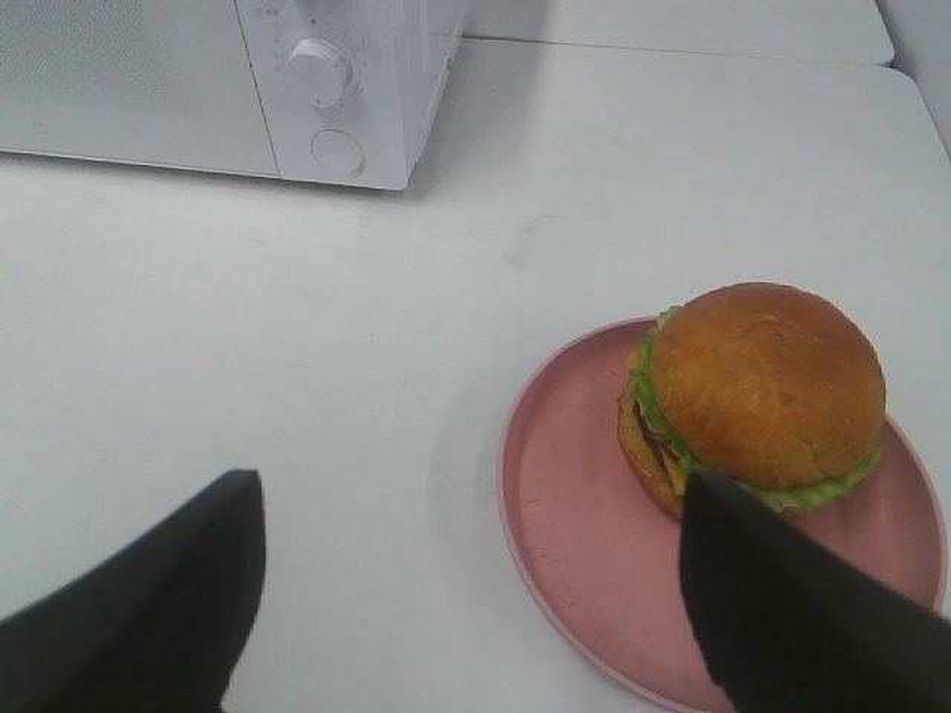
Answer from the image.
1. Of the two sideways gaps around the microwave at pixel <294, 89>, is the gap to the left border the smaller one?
yes
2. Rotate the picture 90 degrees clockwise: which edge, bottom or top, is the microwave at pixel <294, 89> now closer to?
top
